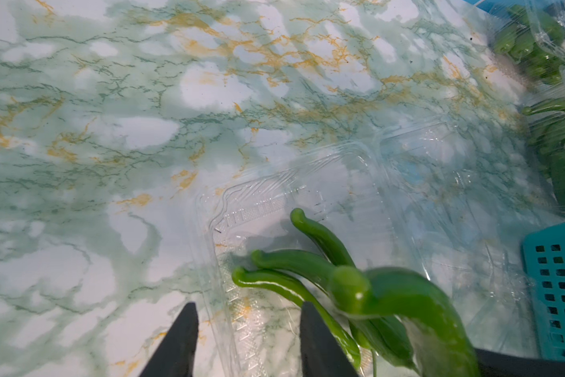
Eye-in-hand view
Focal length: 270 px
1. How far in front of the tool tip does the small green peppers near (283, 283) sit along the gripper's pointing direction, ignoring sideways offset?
69 mm
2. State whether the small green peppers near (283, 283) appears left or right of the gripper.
Right
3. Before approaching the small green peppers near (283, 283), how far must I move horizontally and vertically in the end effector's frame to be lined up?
Right 27 mm / down 65 mm
